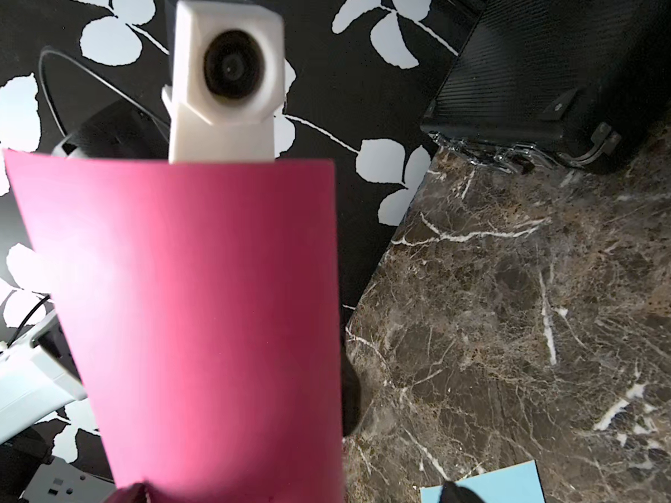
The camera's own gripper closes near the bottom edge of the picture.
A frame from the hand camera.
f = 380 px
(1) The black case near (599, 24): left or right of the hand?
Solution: right
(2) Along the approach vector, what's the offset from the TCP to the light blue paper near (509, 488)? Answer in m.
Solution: 0.134 m
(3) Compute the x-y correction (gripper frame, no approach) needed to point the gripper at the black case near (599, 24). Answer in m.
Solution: 0.247 m to the right; 0.129 m up
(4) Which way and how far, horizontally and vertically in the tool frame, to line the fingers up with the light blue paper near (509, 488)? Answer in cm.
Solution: 17.1 cm to the right; 17.2 cm down
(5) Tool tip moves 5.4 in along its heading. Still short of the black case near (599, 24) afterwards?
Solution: yes
